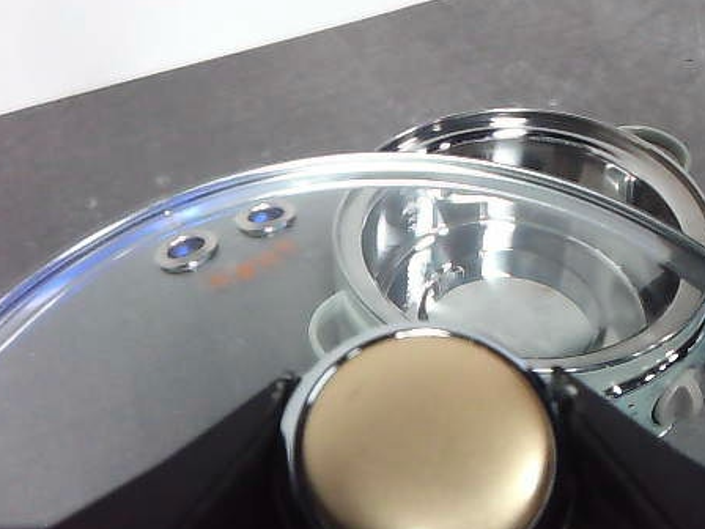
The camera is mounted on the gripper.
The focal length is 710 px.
How much larger is the depth of the surface at [114, 263] than that of the surface at [291, 451]? (in cm) -> 8.7 centimeters.
Depth to the surface at [335, 430], please. (in cm) -> 10.2 centimeters.
What's the z-distance of the surface at [509, 32] from the camera? (in cm) -> 86.5 centimeters.
distance camera the surface at [68, 457]
(in cm) -> 20.7 centimeters.
Can you estimate how far the surface at [335, 430] is from the surface at [291, 451]? (in cm) -> 0.9 centimeters.
